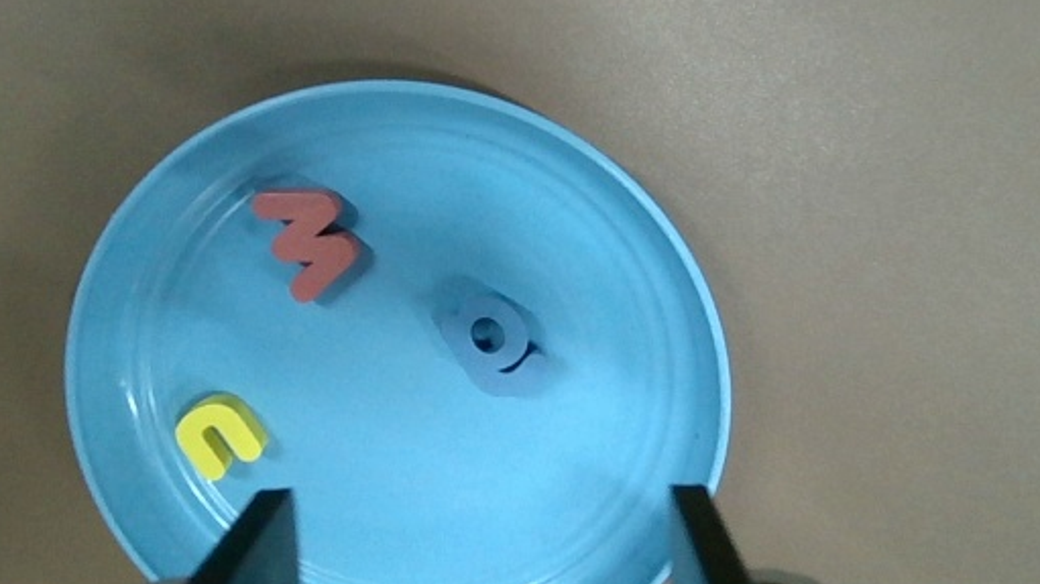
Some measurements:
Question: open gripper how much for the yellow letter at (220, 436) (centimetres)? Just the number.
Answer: 2.5

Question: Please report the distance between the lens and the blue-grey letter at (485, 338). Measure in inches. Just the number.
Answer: 9.7

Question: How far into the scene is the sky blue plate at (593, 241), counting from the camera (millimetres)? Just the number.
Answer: 236

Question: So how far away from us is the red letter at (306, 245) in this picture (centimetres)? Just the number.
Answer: 23.5

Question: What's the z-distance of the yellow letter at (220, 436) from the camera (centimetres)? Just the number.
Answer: 25.3

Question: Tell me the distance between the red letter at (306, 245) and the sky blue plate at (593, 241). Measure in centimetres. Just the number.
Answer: 8.6

